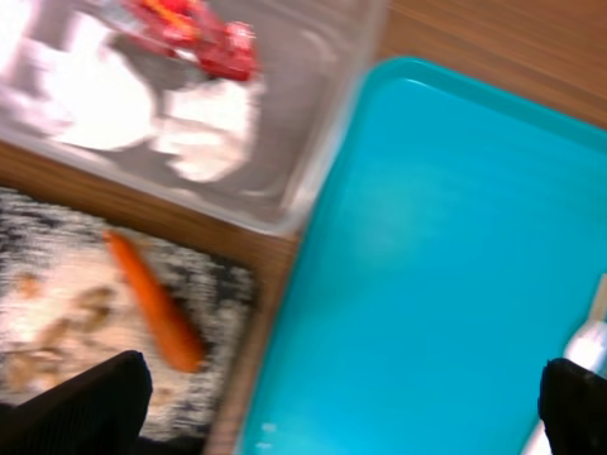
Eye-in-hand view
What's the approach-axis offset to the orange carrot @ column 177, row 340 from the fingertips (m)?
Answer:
0.179 metres more.
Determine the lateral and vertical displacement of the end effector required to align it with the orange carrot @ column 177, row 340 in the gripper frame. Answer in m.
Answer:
Move the gripper 0.133 metres left and 0.148 metres down.
